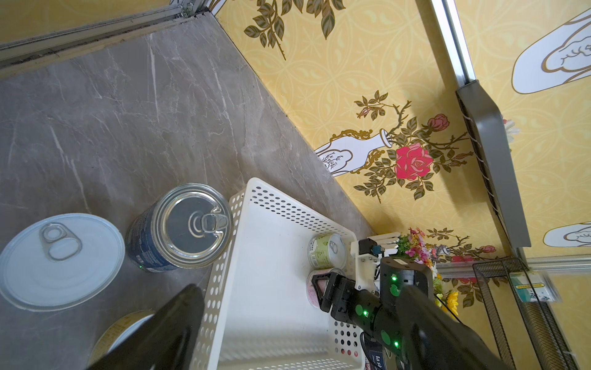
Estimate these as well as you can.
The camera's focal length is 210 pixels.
(1) what's the forward distance to the silver can at [179, 234] from the fingertips along the gripper's axis
A. 68.1 centimeters
B. 36.1 centimeters
C. 10.1 centimeters
D. 19.1 centimeters
Solution: C
(2) Shift the hand to face the white perforated basket at [263, 328]: how much over and up or down?
A. right: 5.8 centimeters, then up: 29.1 centimeters
B. left: 5.8 centimeters, then up: 29.1 centimeters
C. right: 5.8 centimeters, then down: 29.1 centimeters
D. left: 5.8 centimeters, then down: 29.1 centimeters
Solution: D
(3) Do we move right or left to line up with the silver can at [179, 234]?
A. right
B. left
Solution: B
(4) Project the fingertip-to-white perforated basket at [263, 328] vector onto the approach axis: how long is it?
A. 14.9 centimeters
B. 41.4 centimeters
C. 69.0 centimeters
D. 24.8 centimeters
Solution: A
